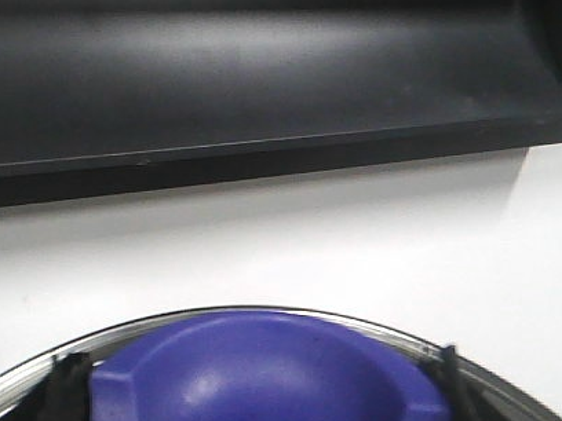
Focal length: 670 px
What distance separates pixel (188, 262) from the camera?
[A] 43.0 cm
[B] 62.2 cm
A
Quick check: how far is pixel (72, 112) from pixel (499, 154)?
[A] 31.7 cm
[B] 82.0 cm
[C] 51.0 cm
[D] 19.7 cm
A
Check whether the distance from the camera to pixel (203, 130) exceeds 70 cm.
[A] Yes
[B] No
B
